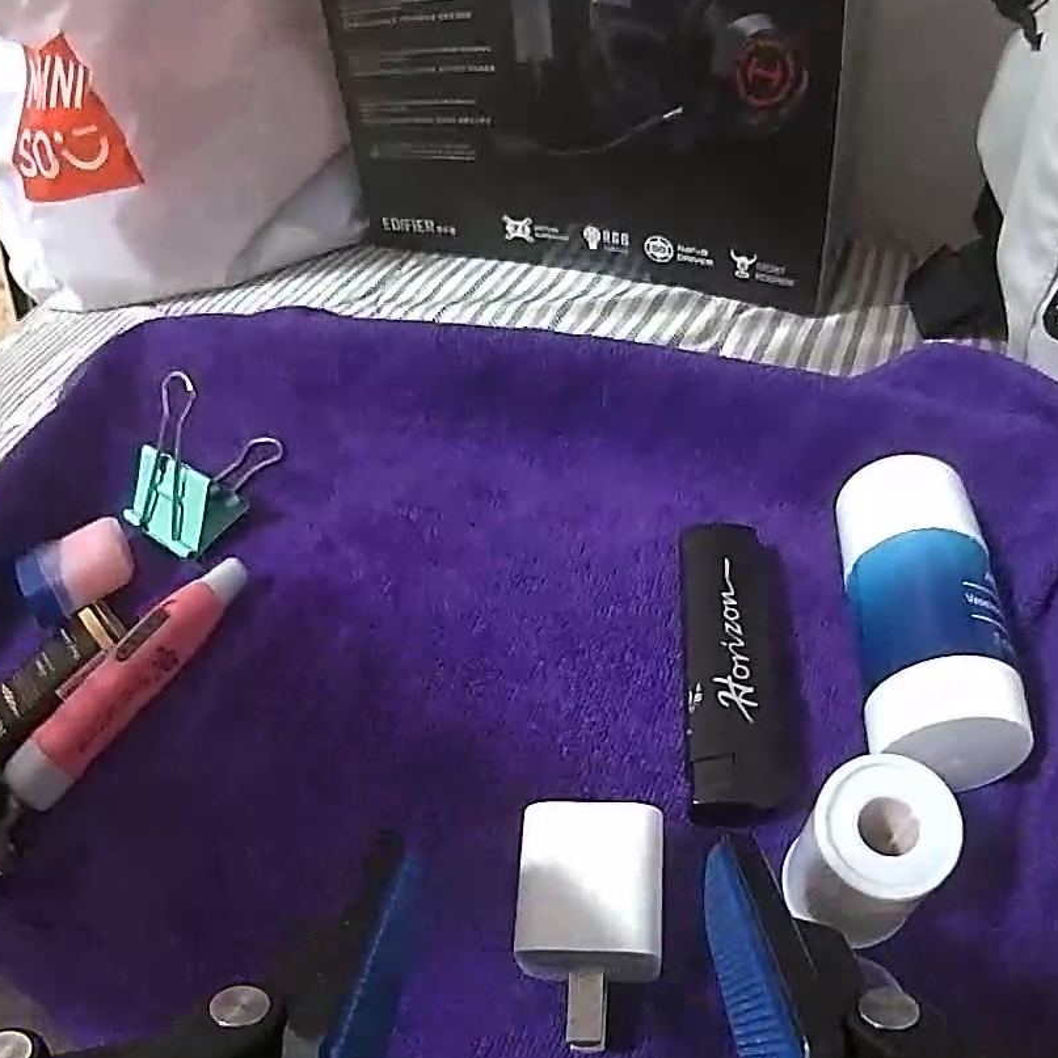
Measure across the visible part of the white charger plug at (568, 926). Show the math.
Physical span ≈ 2.5 cm
Endpoints: (516, 926), (661, 928)
Span in pixels = √((661 − 516)² + (928 − 926)²) = 145 px
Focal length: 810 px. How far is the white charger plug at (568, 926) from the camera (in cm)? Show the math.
Distance from the camera = focal length × physical span / span in pixels = 810 × 2.5 / 145 = 14.0 cm
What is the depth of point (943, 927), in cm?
14.7
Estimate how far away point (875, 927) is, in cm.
13.9
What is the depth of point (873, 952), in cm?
14.7
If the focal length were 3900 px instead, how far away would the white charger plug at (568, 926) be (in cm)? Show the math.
Distance from the camera = focal length × physical span / span in pixels = 3900 × 2.5 / 145 = 67.2 cm
